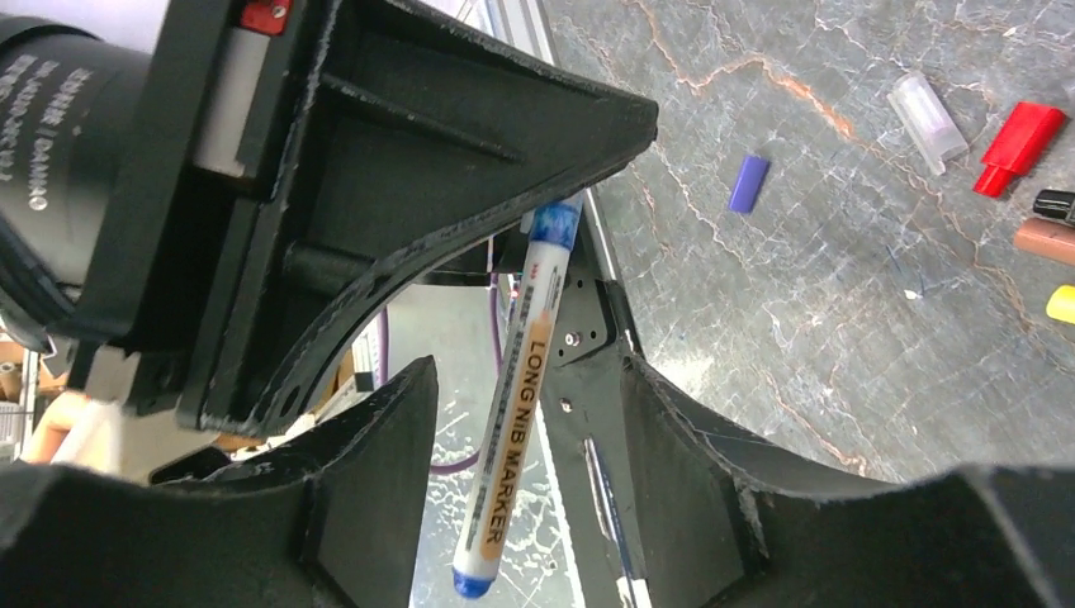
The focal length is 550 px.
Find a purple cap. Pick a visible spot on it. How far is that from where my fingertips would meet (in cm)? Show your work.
Where the fingertips would meet: pixel (528, 367), depth: about 15.0 cm
Purple cap: pixel (756, 165), depth: about 29.2 cm
Ahead = object depth - fingertip depth = 29.2 - 15.0 = 14.2 cm
Right of the fingertips: about 12.0 cm
Down from the fingertips: about -9.2 cm
Total distance = sqrt(ahead^2 + right^2 + down^2) = sqrt(14.2^2 + 12.0^2 + (-9.2)^2) = 20.7 cm
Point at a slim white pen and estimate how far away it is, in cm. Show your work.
Location: (476, 564)
Opposite edges: (495, 390), (536, 400)
Apparent size = sqrt((536 - 495)^2 + (400 - 390)^2) = 42 px
Real size: about 1.0 cm
Distance = focal length * real size / apparent size = 550 * 1.0 / 42 = 13.1 cm
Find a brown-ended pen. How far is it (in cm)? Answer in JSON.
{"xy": [1042, 237], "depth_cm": 19.5}
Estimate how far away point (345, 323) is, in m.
0.123
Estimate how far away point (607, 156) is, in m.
0.137
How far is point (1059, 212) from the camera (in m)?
0.193
